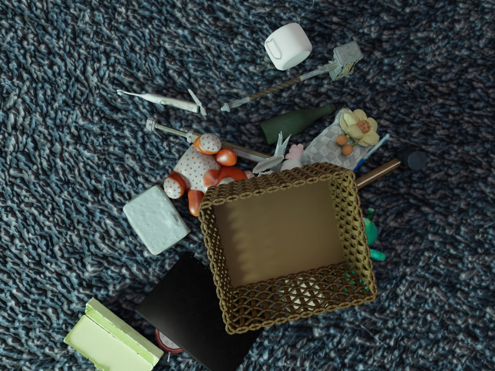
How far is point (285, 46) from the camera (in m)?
1.017
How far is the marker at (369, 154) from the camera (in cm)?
108.0
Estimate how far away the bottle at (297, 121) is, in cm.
105.9
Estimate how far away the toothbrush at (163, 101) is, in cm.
106.1
